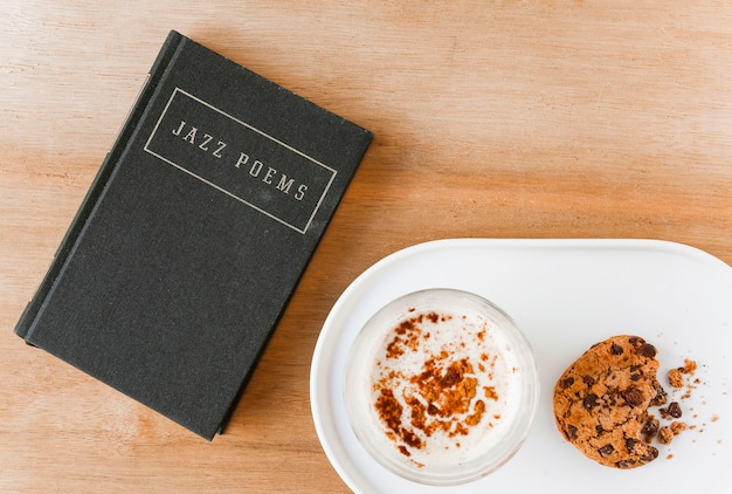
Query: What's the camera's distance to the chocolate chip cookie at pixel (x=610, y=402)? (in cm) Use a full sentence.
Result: The chocolate chip cookie at pixel (x=610, y=402) has a depth from the camera of 45.7cm.
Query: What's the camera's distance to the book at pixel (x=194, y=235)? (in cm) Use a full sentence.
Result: The book at pixel (x=194, y=235) has a depth from the camera of 48.3cm.
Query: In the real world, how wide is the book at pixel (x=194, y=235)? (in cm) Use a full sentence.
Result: Edge to edge, the book at pixel (x=194, y=235) spans 11.2cm.
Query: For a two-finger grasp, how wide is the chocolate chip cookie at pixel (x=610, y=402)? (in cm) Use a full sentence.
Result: The breadth of the chocolate chip cookie at pixel (x=610, y=402) is about 6.0cm.
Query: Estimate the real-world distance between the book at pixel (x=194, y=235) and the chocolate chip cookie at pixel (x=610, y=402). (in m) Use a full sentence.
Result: The distance from the book at pixel (x=194, y=235) to the chocolate chip cookie at pixel (x=610, y=402) is 0.214m.
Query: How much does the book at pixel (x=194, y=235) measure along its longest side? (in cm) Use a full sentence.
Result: The estimate for the length of the book at pixel (x=194, y=235) is 16.7cm.
